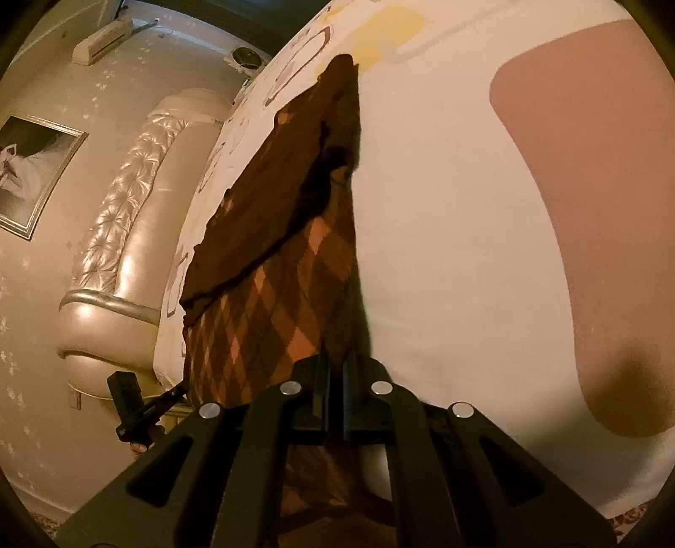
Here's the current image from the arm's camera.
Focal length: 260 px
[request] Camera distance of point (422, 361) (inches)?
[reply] About 3.6 inches
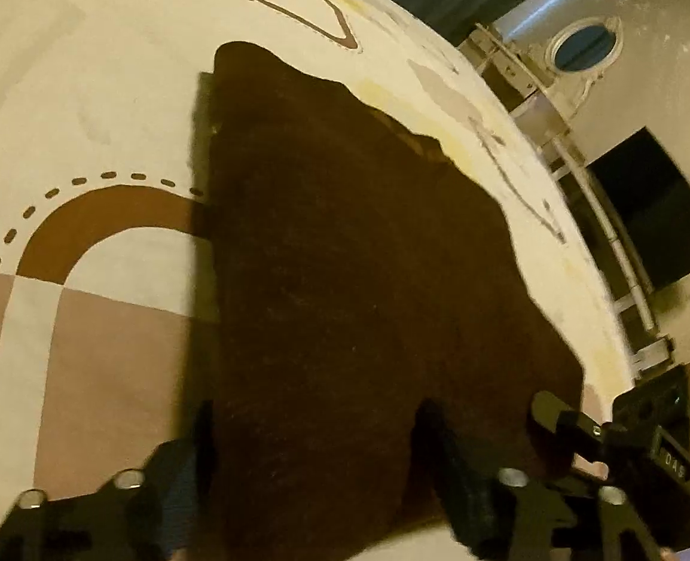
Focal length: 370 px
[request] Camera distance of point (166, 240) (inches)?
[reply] About 4.8 inches
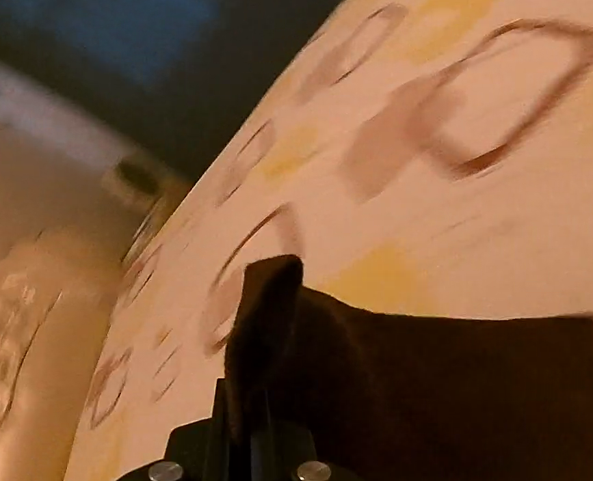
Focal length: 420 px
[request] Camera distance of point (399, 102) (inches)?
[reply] About 22.9 inches
